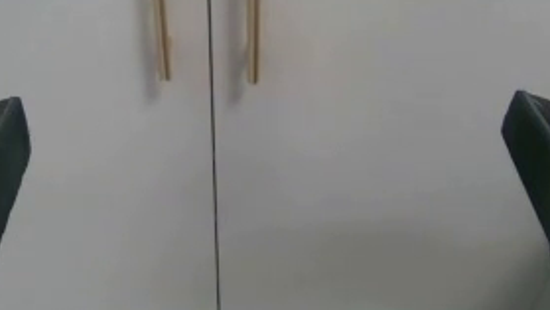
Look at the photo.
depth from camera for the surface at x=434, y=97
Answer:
Somewhere near 64.5 centimeters.
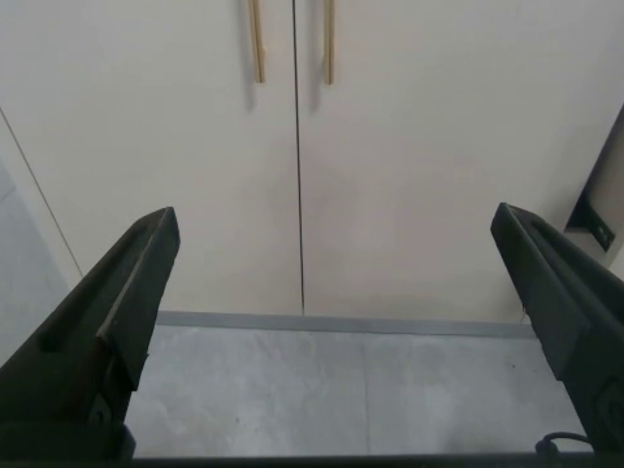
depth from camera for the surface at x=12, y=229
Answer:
Somewhere near 63.6 centimeters.
